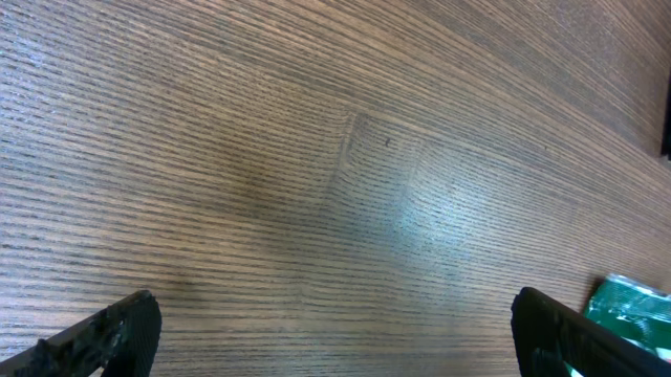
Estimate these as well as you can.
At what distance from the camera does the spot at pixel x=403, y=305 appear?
0.164 meters.
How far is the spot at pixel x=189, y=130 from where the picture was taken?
0.111 meters.
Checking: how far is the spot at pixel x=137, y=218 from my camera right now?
0.109 meters.
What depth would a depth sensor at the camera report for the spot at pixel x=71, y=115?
0.097 meters.
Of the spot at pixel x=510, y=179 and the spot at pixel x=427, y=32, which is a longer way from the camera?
The spot at pixel x=510, y=179.
